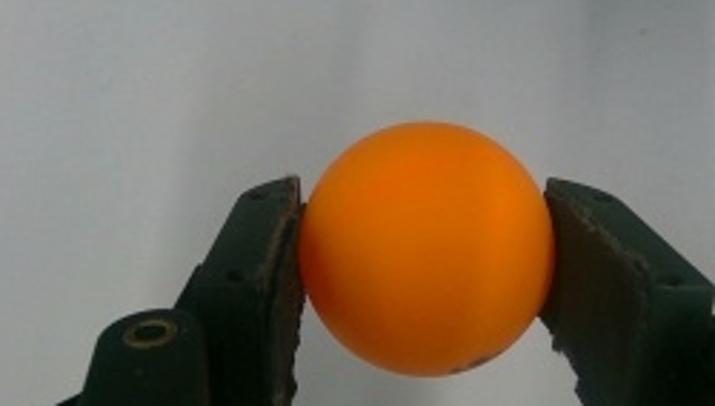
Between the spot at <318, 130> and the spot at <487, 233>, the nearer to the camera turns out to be the spot at <487, 233>.
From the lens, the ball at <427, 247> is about 7.5 centimeters away.
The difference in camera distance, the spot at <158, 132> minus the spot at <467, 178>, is 18.4 centimeters.
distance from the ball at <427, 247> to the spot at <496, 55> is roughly 17.9 centimeters
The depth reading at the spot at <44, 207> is 26.5 centimeters.
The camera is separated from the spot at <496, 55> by 23.7 centimeters.
